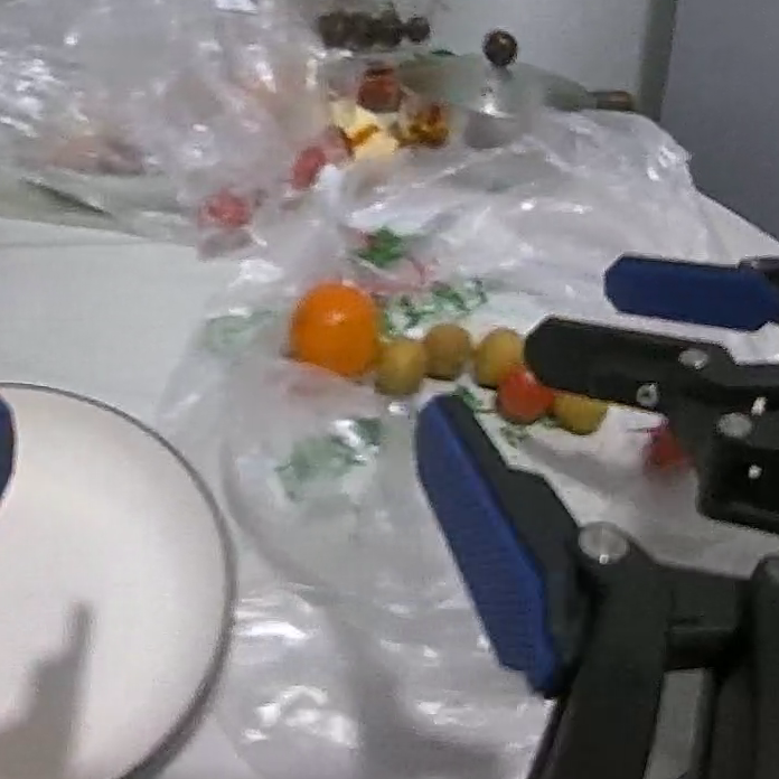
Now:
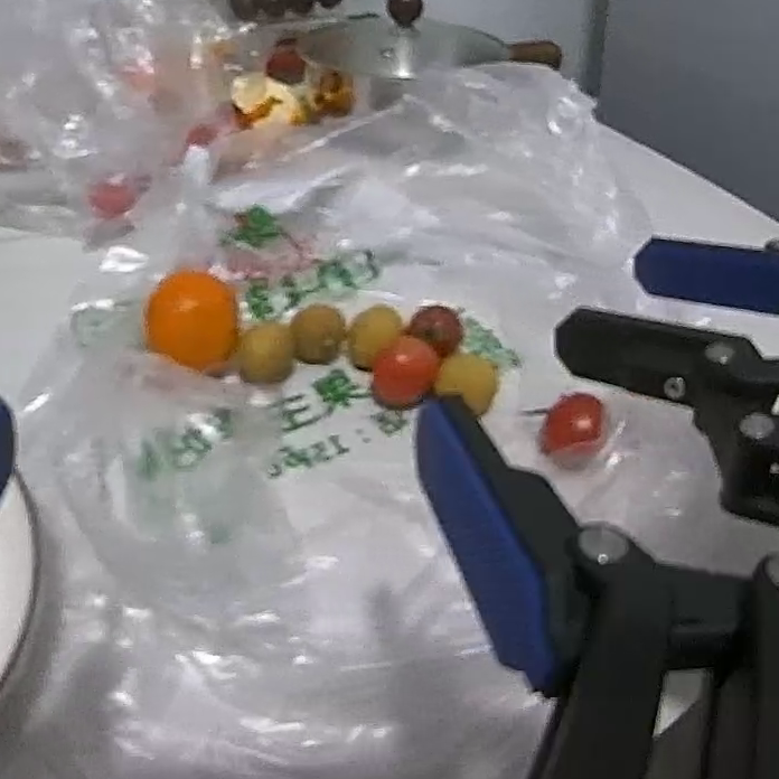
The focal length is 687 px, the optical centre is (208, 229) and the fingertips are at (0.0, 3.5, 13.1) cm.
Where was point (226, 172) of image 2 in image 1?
[361, 194]
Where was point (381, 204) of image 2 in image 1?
[492, 234]
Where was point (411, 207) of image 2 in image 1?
[516, 239]
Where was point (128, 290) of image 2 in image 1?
[263, 300]
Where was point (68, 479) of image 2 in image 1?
[238, 481]
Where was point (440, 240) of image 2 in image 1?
[542, 271]
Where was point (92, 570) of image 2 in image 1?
[258, 572]
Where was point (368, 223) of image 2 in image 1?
[481, 251]
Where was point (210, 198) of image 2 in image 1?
[343, 217]
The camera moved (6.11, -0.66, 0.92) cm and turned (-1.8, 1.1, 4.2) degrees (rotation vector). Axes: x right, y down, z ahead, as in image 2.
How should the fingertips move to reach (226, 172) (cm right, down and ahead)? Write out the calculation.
Same point in image 1: (361, 194)
Lens distortion: small
Corrected for the turn = (361, 194) rotated by (1.8, -1.1, -4.2) degrees = (344, 162)
Shift in x = 344 - 226 = 118 px
Pixels from centre = 344 - 208 = 136 px
Depth = (focal length · move right - pixels from centre · move ahead) / shift = (687 · 6.11 - 136 · 0.92) / 118 = (4197.57 - 125.12) / 118 = 4072.45 / 118 = 34.5 cm
Right of the camera = (x - centre x) · depth / focal length = (226 - 208) · 34.5 / 687 = 0.9 cm
Down from the camera = (y - centre y) · depth / focal length = (172 - 229) · 34.5 / 687 = -2.9 cm
Offset = (right, down, depth) - fingertips = (0.9, -2.9, 34.5) - (0.0, 3.5, 13.1) = (0.9, -6.4, 21.4) cm
Between the fingers? no
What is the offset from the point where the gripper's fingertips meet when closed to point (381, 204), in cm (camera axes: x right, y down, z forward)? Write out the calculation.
Same point in image 1: (492, 234)
Lens distortion: too large to triangulate
Estimated depth ≈ 35.4 cm
Right of the camera ≈ 9.1 cm
Down from the camera ≈ -1.3 cm
Offset = (right, down, depth) - fingertips = (9.1, -1.3, 35.4) - (0.0, 3.5, 13.1) = (9.1, -4.8, 22.3) cm
Between the fingers? no
